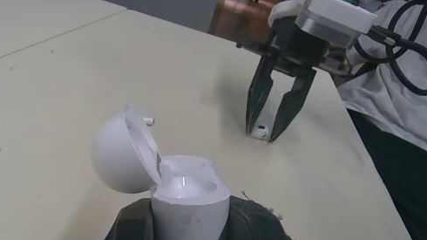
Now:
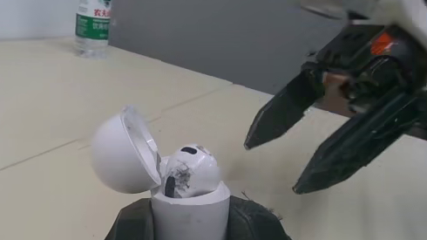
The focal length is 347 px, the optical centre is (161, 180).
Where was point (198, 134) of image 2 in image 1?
[101, 61]
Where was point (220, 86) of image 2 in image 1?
[116, 12]
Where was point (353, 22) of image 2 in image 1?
out of view
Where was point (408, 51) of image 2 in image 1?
out of view
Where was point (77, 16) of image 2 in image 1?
out of view
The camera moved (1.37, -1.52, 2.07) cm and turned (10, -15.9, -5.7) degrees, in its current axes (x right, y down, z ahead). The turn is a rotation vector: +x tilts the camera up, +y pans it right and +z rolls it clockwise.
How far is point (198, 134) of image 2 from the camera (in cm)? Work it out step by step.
Same point in image 1: (101, 61)
Lens distortion: small
Without the rotation = (101, 61) rotated by (-10, 15.9, 5.7) degrees = (207, 126)
Parallax in x = 207 - 198 = 9 px, too small to triangulate
Depth by eye: about 40.7 cm
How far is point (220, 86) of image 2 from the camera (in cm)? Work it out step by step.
Same point in image 1: (116, 12)
Lens distortion: small
Without the rotation = (116, 12) rotated by (-10, 15.9, 5.7) degrees = (226, 82)
Parallax in x = 226 - 220 = 6 px, too small to triangulate
Depth by eye: about 62.7 cm
